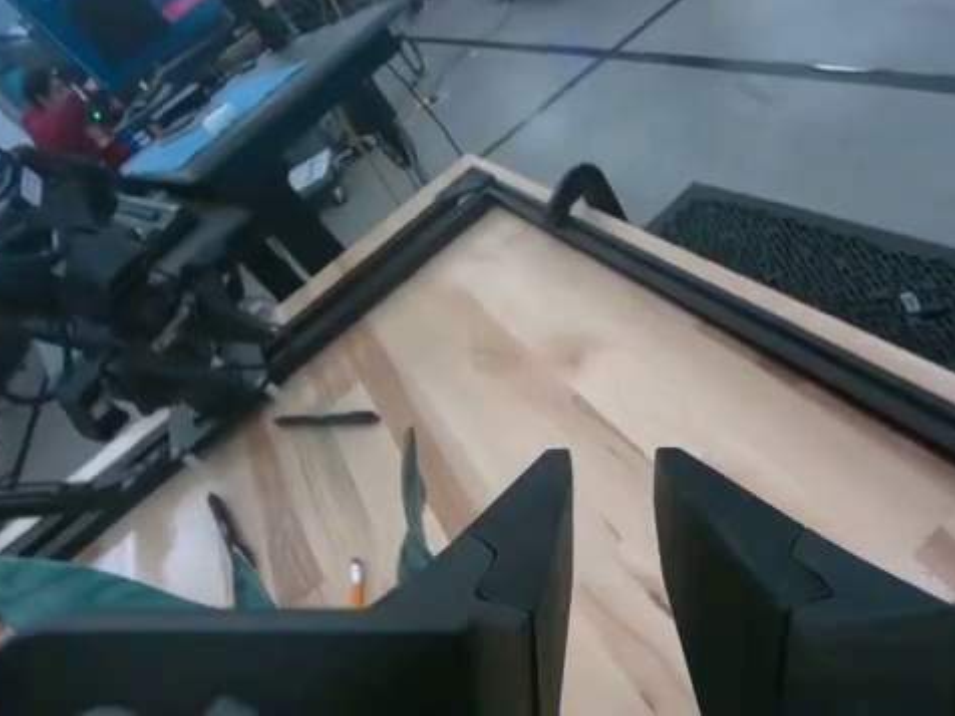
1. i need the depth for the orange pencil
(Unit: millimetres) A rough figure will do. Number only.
458
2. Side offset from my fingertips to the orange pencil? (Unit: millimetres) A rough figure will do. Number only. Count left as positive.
149
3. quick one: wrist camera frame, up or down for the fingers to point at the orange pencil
down
